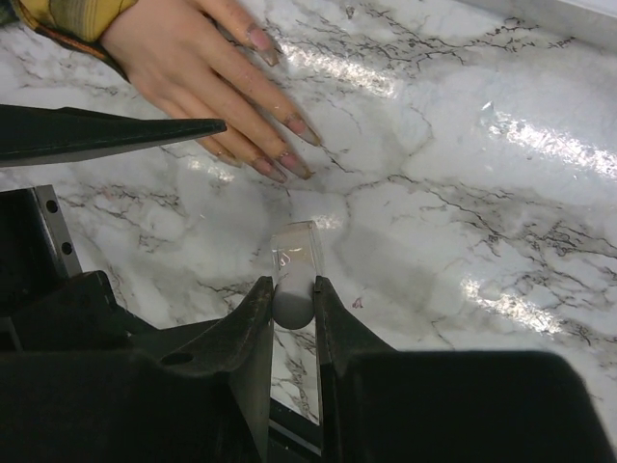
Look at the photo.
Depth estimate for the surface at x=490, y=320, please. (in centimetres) 23.6 cm
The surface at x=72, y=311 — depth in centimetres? 16.1 cm
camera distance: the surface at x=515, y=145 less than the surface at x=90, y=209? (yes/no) yes
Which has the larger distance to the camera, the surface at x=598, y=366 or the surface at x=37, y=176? the surface at x=37, y=176
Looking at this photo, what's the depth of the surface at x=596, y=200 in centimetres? 20.5 cm
